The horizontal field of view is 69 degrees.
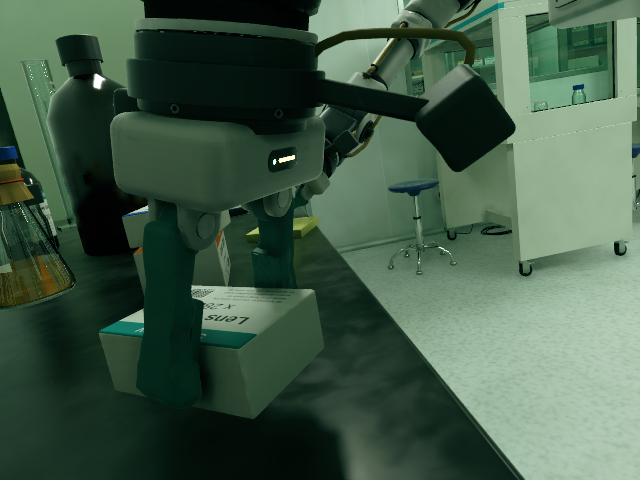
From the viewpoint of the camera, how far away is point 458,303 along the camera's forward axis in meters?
2.304

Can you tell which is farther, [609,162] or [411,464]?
[609,162]

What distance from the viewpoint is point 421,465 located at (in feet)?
0.563

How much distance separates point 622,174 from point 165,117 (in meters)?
2.824

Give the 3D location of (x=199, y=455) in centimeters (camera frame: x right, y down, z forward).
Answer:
(-5.2, 9.2, 19.8)

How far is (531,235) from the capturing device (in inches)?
95.42

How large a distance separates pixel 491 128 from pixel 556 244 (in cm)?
260.5

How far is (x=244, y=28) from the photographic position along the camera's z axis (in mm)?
136

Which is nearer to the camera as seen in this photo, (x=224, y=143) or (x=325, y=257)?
(x=224, y=143)

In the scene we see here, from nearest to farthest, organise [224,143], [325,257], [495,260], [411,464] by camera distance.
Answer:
[224,143] < [411,464] < [325,257] < [495,260]

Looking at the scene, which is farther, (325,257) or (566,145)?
(566,145)

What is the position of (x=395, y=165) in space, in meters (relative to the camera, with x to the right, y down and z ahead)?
(0.573, -0.566, 3.523)

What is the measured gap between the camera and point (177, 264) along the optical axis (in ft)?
0.509

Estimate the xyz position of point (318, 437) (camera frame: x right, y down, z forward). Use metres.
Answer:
(-0.001, 0.084, 0.197)

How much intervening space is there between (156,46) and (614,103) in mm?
2756

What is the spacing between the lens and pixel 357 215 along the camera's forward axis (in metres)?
3.559

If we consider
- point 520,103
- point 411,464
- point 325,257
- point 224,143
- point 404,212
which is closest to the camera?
point 224,143

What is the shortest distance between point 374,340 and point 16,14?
1.430 meters

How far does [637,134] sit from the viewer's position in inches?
136.00

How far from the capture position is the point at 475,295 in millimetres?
2365

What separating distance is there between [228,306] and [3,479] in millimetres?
124

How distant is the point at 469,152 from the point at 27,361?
335 mm

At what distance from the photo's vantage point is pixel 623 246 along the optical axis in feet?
8.339
